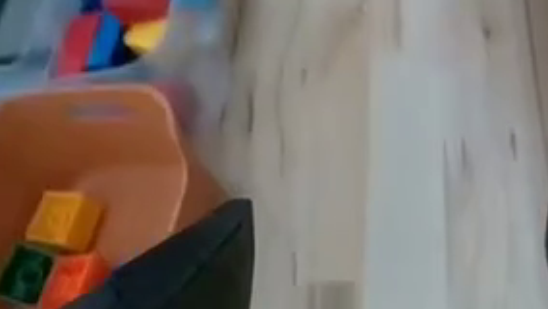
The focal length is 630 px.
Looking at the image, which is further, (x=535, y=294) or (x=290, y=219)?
(x=290, y=219)

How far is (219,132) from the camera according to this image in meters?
0.411

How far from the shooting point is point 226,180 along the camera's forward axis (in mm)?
390

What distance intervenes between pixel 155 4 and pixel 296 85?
0.367 ft

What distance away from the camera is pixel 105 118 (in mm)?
374

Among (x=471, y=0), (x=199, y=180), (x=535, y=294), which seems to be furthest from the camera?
(x=471, y=0)

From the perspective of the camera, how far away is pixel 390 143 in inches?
13.89

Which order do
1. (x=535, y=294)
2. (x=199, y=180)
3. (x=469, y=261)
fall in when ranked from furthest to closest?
(x=199, y=180)
(x=469, y=261)
(x=535, y=294)

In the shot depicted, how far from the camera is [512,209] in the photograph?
0.306m

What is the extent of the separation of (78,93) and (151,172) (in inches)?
2.82

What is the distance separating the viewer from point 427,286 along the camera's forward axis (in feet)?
1.007

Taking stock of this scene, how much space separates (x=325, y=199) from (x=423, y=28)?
12.6cm

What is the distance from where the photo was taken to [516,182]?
0.311 metres

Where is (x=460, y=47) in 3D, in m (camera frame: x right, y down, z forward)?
(0.112, -0.064, 0.363)

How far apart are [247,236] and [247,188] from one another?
281 millimetres

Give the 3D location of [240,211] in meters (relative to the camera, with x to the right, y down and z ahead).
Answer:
(-0.005, 0.009, 0.102)

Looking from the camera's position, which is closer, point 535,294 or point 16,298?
point 535,294

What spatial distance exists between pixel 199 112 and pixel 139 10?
81 millimetres

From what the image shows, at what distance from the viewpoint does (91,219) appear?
15.81 inches

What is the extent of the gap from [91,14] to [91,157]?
0.119 metres

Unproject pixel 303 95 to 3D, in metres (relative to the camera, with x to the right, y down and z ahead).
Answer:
(0.020, -0.038, 0.396)

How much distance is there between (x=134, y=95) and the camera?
1.134 ft
